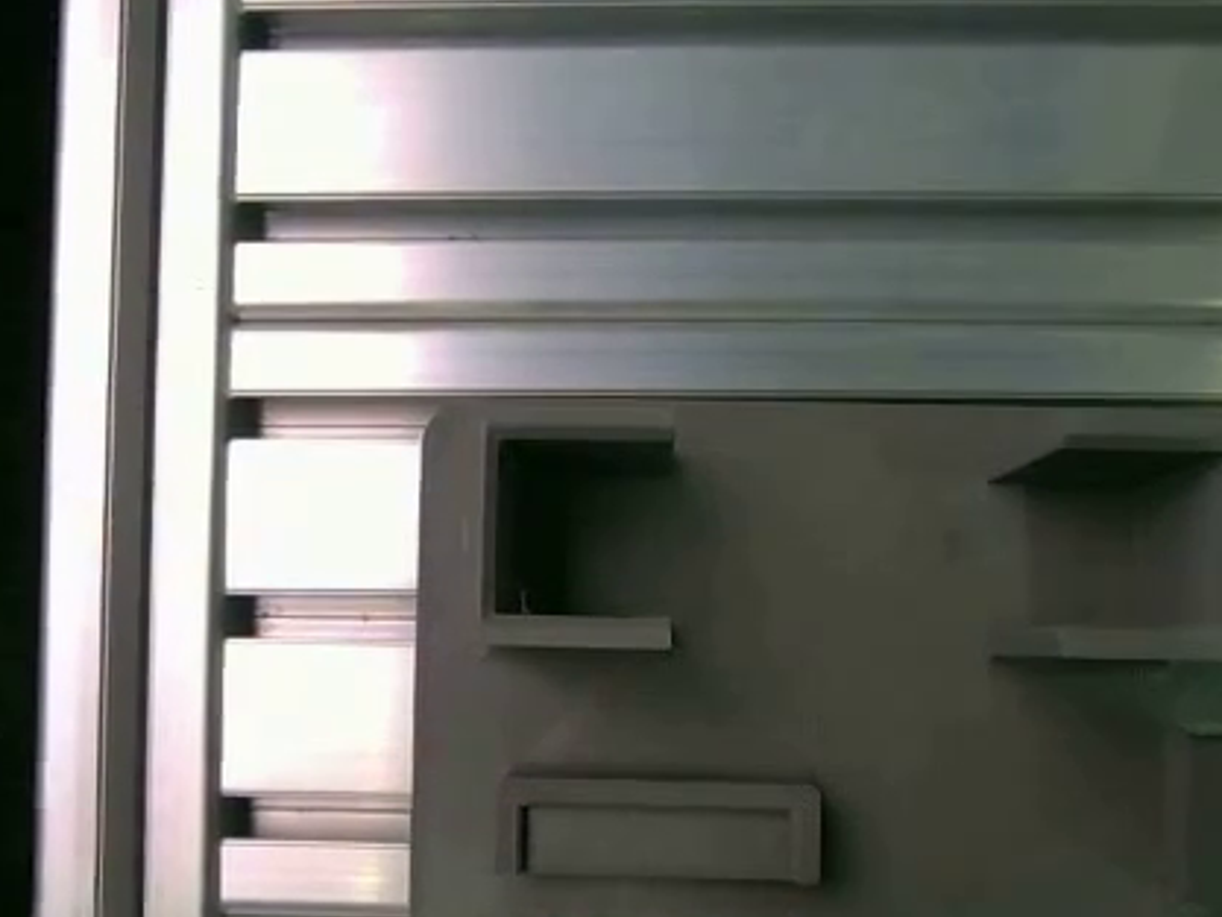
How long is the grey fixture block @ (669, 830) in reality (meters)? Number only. 0.057
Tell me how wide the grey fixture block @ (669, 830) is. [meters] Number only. 0.017
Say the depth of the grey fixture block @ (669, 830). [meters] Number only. 0.209
